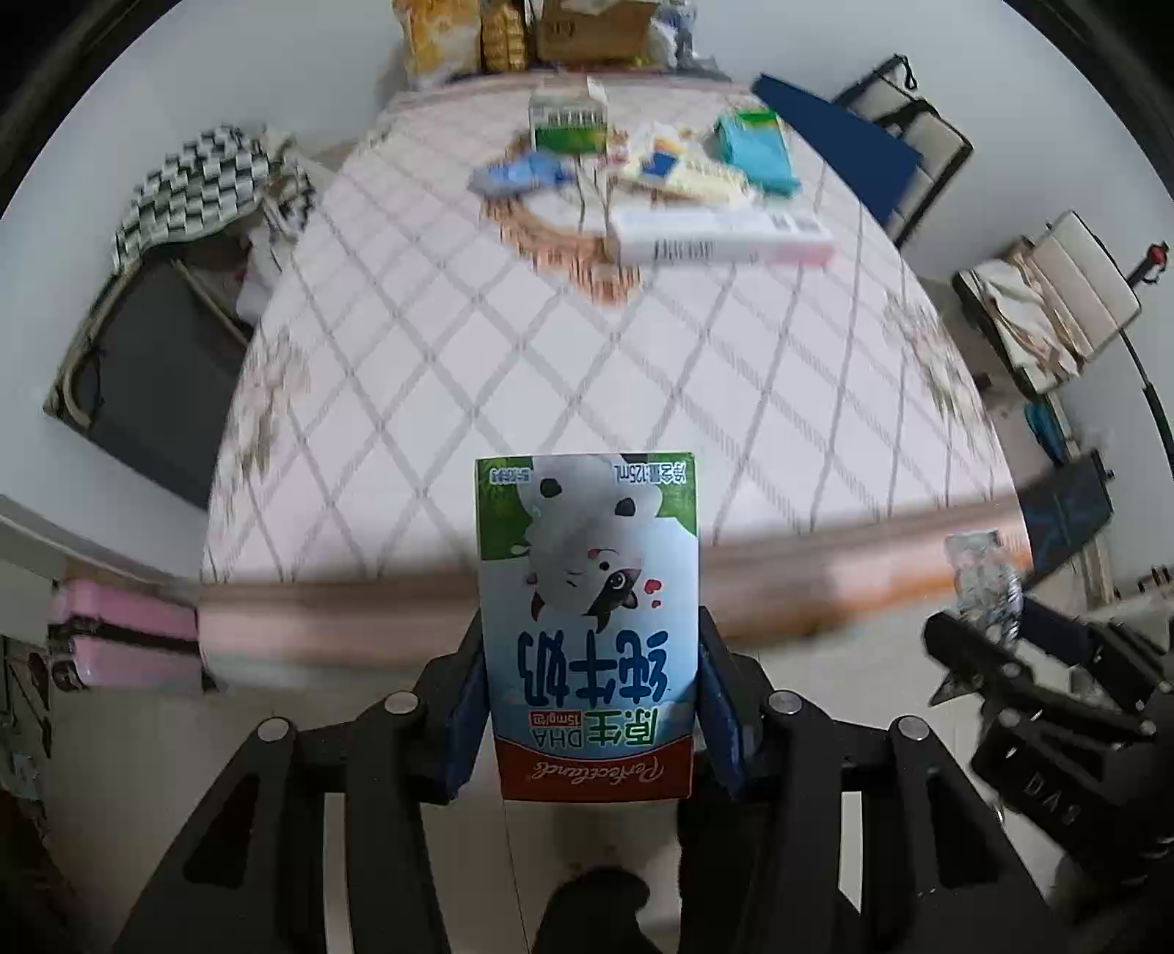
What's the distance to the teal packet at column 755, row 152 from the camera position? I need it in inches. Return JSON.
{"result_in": 14.9}
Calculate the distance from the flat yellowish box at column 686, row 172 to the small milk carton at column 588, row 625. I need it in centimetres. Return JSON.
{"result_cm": 48.3}
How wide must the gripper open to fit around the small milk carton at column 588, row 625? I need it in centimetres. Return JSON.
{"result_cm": 4.6}
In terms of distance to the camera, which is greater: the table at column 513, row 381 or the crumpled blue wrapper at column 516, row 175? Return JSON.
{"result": "crumpled blue wrapper"}
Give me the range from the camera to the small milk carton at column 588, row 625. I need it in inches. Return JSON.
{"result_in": 3.6}
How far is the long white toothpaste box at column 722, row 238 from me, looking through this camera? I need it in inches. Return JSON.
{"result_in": 12.4}
